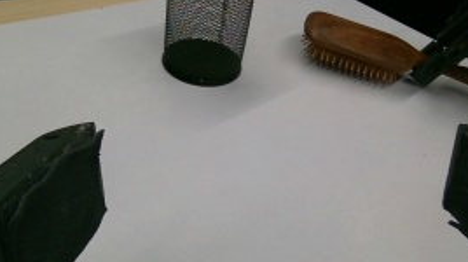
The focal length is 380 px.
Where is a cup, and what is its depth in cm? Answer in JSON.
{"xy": [205, 48], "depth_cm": 34.6}
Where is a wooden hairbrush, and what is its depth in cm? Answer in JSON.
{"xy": [353, 48], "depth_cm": 41.6}
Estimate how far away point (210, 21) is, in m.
0.33
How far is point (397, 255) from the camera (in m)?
0.27
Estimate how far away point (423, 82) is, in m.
0.44
